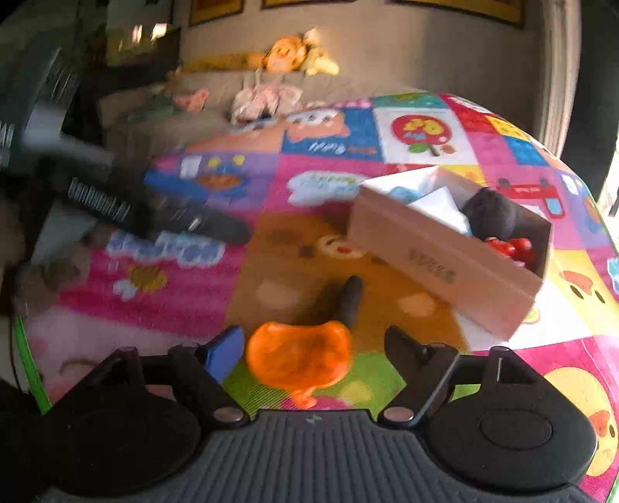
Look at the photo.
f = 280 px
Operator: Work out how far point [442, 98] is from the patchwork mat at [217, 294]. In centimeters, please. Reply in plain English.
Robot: distance from point [442, 98] to the patchwork mat at [217, 294] is roughly 72.8 cm
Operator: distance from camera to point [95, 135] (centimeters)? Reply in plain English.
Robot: From where the picture was taken, point [95, 135] is about 150.6 cm away.
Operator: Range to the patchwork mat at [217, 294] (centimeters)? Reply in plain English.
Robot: The patchwork mat at [217, 294] has a depth from the camera of 22.6 cm.
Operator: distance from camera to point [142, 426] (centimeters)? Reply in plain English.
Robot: From where the picture was taken, point [142, 426] is about 4.5 cm away.
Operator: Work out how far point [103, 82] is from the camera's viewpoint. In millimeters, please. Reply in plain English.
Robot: Point [103, 82] lies at roughly 1410 mm from the camera.
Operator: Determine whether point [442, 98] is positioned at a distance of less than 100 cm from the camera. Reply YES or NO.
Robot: YES.
